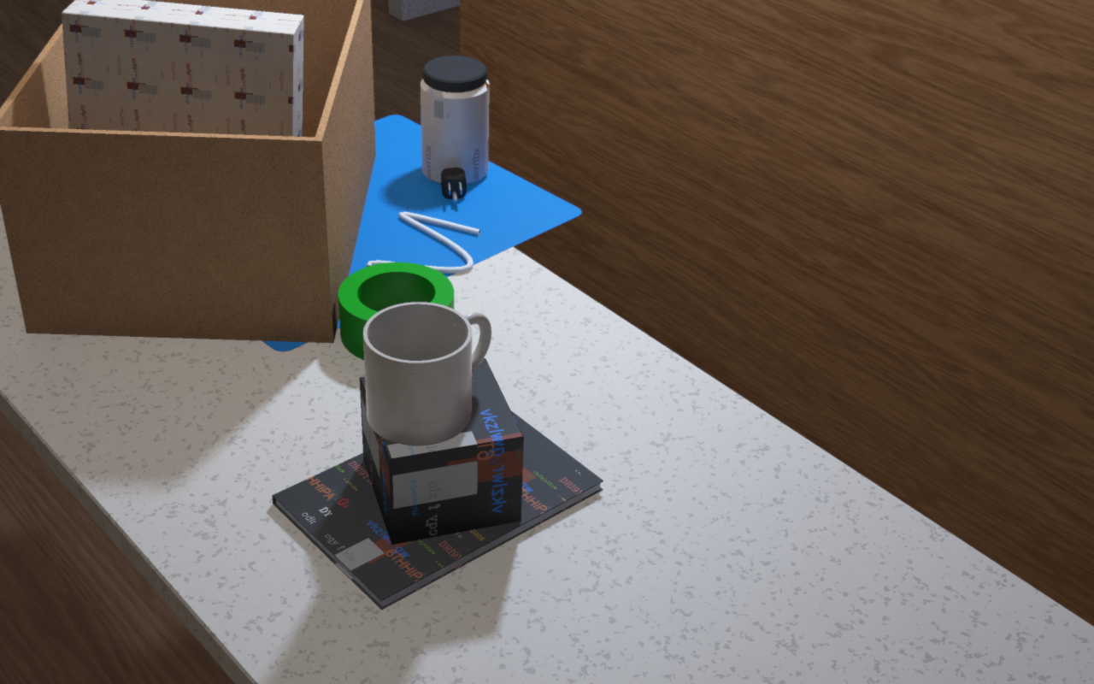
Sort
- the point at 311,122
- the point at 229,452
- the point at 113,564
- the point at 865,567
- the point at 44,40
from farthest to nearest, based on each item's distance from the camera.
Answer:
the point at 44,40 → the point at 113,564 → the point at 311,122 → the point at 229,452 → the point at 865,567

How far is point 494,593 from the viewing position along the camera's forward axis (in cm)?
115.4

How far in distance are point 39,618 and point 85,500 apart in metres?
1.018

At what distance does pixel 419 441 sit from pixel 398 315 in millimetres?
104

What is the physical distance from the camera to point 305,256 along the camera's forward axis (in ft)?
4.507

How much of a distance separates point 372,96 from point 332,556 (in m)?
0.694

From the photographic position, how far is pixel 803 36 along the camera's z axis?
1620mm

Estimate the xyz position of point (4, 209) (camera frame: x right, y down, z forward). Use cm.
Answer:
(-50.1, -12.2, 134.8)

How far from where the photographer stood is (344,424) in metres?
1.325

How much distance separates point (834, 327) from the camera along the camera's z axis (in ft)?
5.713

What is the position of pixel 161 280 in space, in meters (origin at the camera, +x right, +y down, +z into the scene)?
(-0.367, -0.058, 1.390)

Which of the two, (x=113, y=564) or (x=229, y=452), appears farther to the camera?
(x=113, y=564)

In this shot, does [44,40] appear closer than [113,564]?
No

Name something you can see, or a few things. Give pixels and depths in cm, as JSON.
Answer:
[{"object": "mug", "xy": [426, 386], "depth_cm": 111.3}, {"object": "plug", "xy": [453, 183], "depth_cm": 166.1}]

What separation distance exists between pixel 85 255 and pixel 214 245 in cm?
12.3

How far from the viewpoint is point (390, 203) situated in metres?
1.663

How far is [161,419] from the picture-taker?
1.322 m

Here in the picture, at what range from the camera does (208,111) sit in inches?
55.44
